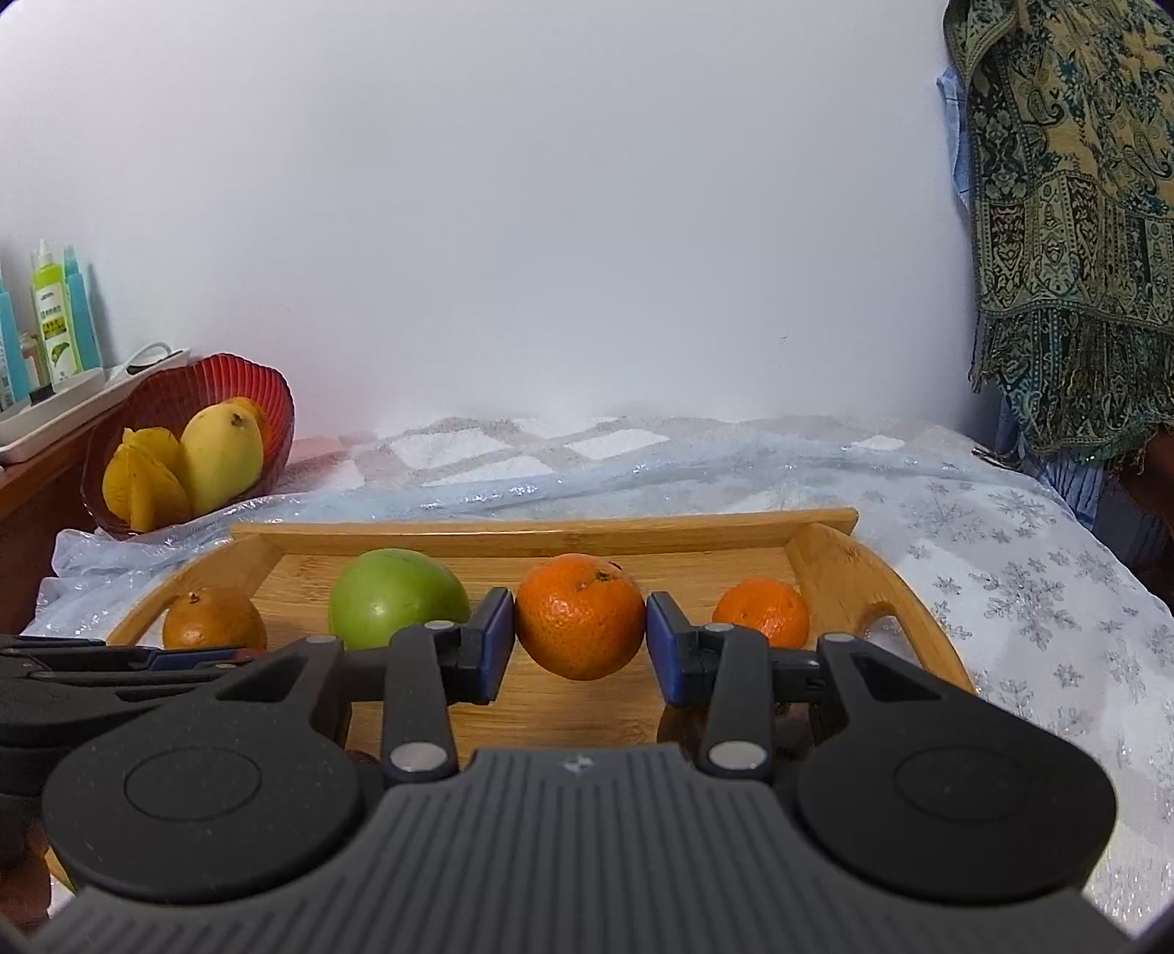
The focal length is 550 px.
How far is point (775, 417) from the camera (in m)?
0.577
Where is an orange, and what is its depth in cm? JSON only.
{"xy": [579, 615], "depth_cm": 13.3}
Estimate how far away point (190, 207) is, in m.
0.491
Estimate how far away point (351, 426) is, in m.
0.611
